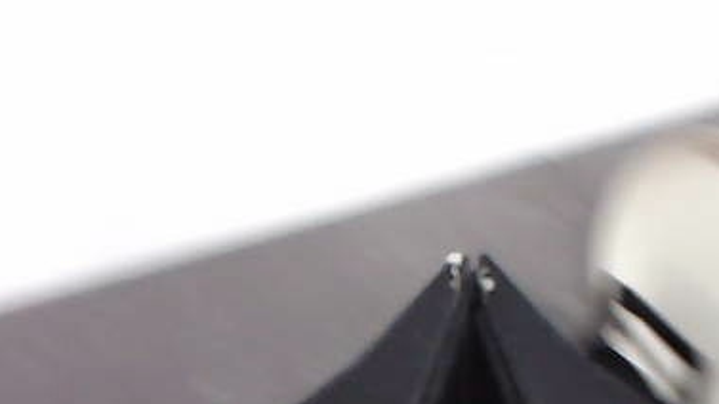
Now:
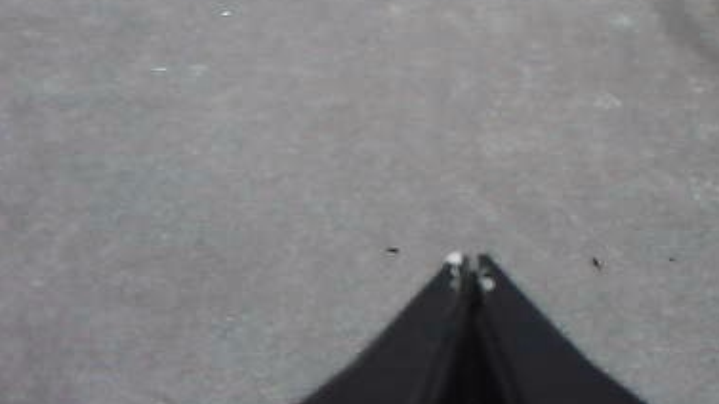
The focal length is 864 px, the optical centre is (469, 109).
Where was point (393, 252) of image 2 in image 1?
out of view
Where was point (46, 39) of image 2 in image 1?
out of view
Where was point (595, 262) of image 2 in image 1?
out of view
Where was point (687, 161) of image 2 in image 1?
out of view
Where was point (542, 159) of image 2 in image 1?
out of view
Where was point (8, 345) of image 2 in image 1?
out of view
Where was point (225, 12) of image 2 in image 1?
out of view
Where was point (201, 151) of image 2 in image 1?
out of view
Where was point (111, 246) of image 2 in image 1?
out of view
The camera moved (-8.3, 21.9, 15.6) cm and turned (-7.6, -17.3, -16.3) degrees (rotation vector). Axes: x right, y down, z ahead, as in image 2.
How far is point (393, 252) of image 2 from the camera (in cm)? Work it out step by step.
Same point in image 1: out of view, so can't triangulate
Depth by eye ≈ 30.7 cm
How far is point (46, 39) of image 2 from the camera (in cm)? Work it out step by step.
Same point in image 1: out of view, so can't triangulate
Depth by eye ≈ 41.3 cm
